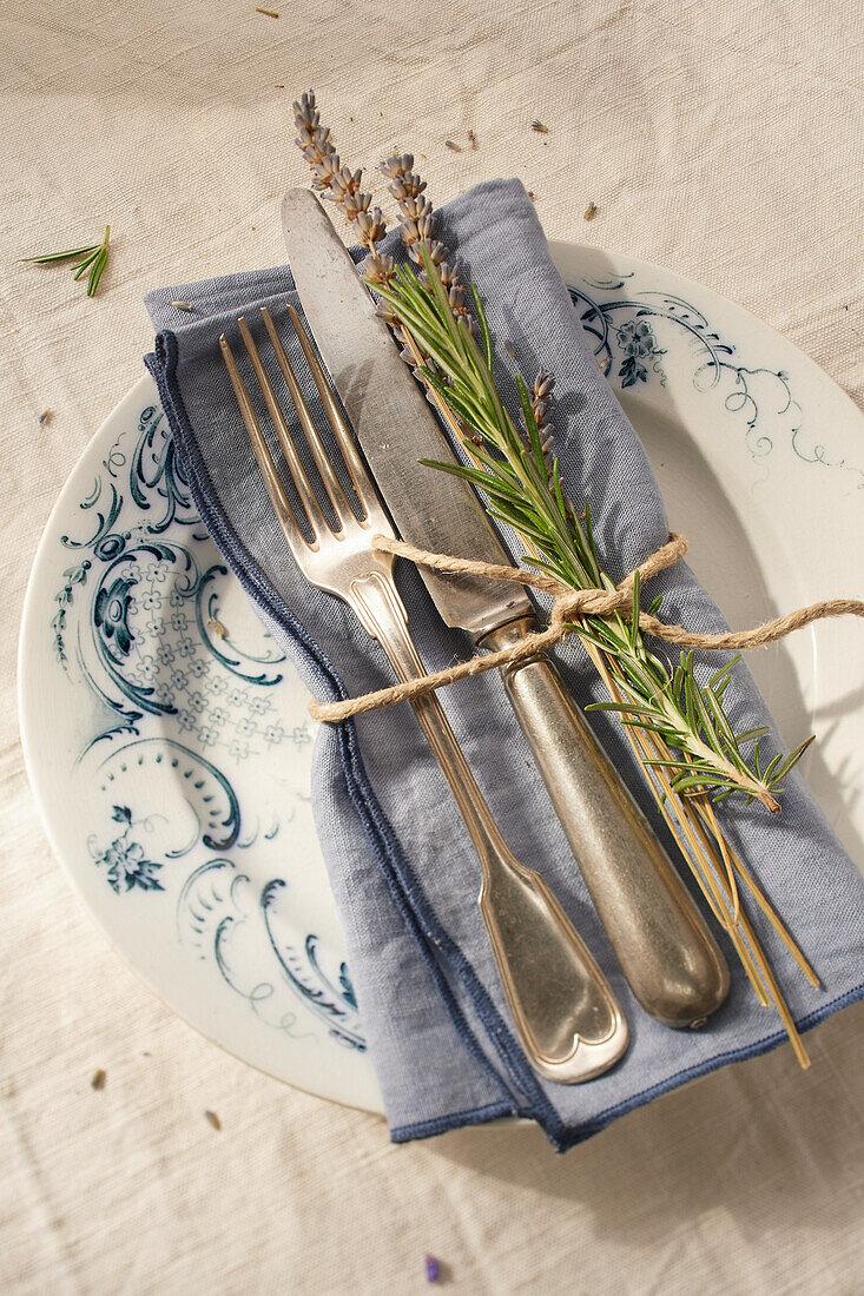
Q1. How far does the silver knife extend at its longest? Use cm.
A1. 24.2

